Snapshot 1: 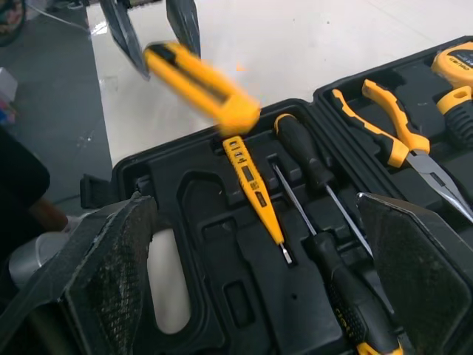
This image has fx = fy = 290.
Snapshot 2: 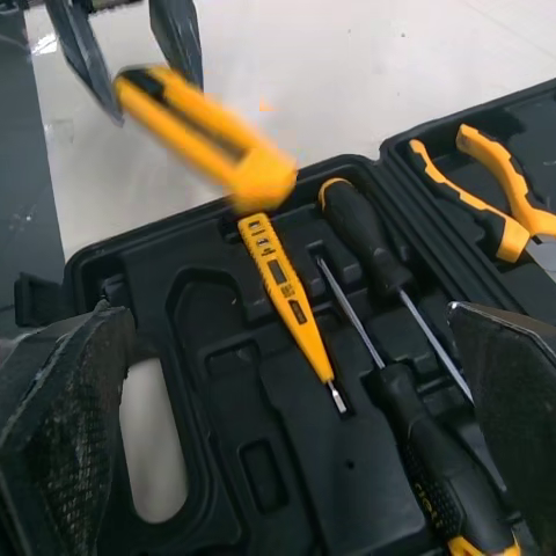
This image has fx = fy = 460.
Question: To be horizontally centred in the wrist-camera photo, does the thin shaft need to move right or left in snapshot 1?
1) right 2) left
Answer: 2

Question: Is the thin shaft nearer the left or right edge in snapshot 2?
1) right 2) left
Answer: 1

